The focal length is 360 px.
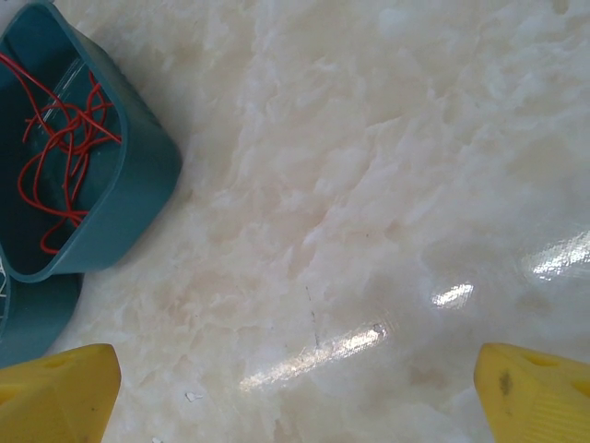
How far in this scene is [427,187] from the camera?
8.26 inches

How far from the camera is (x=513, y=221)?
0.188m

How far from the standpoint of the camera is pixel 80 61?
1.245ft

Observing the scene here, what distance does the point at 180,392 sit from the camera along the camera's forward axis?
0.275 meters

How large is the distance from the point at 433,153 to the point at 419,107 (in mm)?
31

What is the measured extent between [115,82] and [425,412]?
313mm

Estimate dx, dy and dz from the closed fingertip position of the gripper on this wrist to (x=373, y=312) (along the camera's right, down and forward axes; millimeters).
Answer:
(46, 16, 122)

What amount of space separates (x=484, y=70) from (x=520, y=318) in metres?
0.136

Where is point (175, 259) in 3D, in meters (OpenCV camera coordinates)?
(-0.097, 0.028, 0.294)

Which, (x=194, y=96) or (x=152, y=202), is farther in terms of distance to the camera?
(x=194, y=96)

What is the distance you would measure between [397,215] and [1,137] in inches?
16.04

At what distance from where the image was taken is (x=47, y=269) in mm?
258

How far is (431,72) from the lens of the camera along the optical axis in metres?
0.217

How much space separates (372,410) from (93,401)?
168 millimetres

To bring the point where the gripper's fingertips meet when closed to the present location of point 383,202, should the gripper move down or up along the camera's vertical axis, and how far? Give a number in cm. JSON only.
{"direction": "up", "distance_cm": 4.9}

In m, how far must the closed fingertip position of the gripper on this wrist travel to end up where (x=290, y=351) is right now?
0.151

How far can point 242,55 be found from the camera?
11.32 inches

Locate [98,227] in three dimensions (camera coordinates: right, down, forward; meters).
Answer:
(-0.139, 0.001, 0.255)

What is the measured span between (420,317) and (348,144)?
0.376 feet

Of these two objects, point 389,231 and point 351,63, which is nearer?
point 389,231

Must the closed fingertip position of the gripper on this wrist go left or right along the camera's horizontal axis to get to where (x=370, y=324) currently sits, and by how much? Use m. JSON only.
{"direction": "right", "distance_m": 0.044}

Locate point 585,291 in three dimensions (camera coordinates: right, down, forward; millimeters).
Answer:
(138, 31, 170)

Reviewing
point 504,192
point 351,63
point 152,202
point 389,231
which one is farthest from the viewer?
point 152,202

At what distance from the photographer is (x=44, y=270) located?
0.259m

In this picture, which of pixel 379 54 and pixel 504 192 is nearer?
pixel 504 192

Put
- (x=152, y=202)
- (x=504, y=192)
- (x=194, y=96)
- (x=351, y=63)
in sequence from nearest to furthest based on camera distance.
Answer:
(x=504, y=192) < (x=351, y=63) < (x=152, y=202) < (x=194, y=96)

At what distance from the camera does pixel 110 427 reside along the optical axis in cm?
30.5
